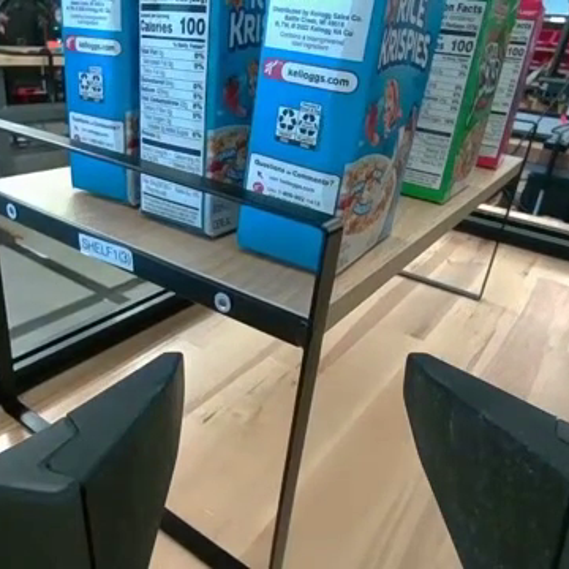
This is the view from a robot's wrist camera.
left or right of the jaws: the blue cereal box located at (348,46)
right

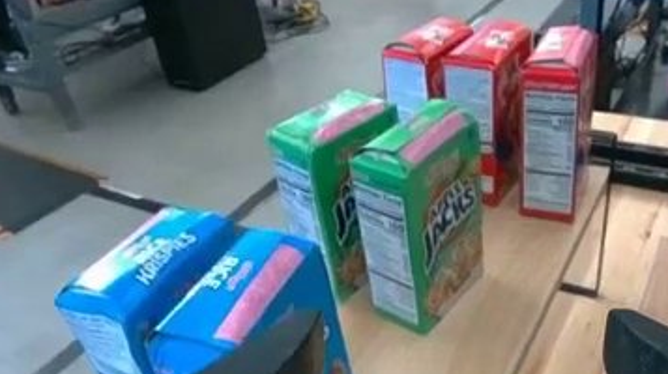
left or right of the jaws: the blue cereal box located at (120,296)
left

